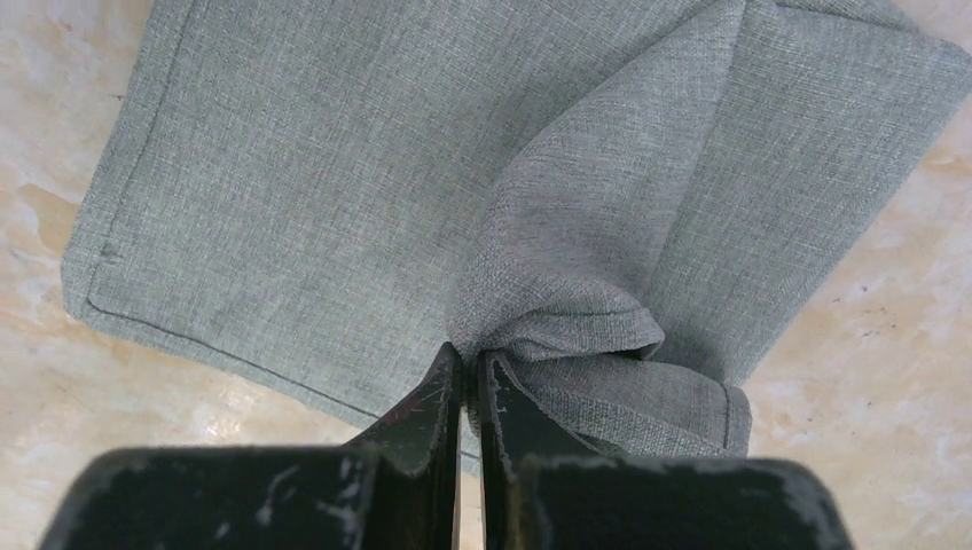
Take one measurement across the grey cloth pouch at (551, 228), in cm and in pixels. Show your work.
Real span ~ 30.7 cm
Edges: (76, 228), (864, 228)
Span in pixels = 864 - 76 = 788 px
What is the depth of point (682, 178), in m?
0.178
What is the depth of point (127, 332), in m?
0.209
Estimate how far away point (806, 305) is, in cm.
21.6
